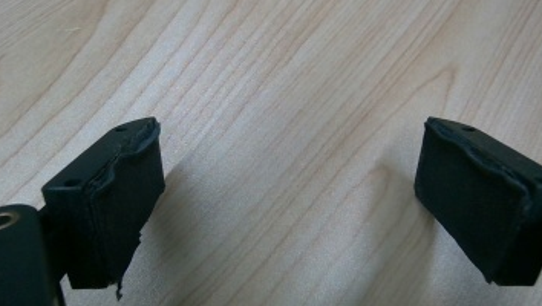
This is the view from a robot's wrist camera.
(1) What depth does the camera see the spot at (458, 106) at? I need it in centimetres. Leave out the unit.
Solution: 11.5
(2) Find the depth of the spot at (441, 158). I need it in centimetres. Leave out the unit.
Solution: 8.4
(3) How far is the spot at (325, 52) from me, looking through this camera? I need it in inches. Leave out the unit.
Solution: 4.9
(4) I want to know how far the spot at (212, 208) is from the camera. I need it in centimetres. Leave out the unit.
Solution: 10.2
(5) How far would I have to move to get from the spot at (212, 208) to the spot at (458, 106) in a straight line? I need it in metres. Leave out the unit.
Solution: 0.091
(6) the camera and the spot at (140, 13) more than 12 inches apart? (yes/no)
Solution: No
